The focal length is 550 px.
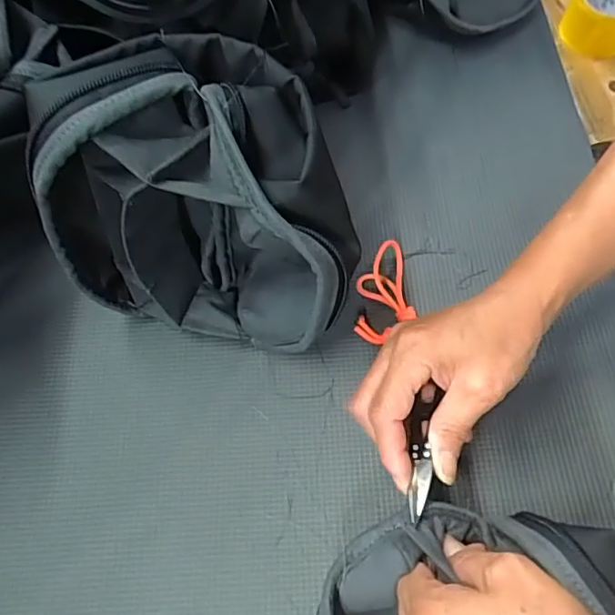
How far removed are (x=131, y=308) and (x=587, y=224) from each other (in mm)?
276

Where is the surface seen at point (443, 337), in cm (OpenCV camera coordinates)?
(6.8, 1.5, 27.3)

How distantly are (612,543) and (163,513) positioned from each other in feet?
0.760

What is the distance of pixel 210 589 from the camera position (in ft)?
0.991

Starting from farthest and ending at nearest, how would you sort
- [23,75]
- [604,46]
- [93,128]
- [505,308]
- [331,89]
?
1. [604,46]
2. [331,89]
3. [23,75]
4. [505,308]
5. [93,128]

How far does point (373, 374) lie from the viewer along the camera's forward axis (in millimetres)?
295

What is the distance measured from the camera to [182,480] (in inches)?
12.91

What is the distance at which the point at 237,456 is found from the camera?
333mm

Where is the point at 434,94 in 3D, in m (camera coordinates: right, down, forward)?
(0.111, -0.186, 0.479)

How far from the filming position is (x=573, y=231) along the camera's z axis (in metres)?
0.291

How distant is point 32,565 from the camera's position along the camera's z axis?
0.311 metres

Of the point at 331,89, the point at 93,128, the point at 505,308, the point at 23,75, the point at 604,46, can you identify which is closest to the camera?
the point at 93,128

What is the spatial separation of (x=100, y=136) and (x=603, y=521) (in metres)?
0.333

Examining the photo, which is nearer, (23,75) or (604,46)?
(23,75)

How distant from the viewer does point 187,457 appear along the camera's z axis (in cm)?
33.3

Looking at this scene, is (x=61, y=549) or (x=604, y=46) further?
(x=604, y=46)

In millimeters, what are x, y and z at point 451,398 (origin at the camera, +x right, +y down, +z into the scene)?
(75, 47, 283)

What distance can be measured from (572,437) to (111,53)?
1.105 ft

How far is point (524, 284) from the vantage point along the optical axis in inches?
11.38

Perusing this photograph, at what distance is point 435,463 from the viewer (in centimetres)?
28.2

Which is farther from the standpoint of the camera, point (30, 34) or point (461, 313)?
point (30, 34)

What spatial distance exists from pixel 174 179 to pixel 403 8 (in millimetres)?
330

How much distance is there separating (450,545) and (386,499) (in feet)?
0.181
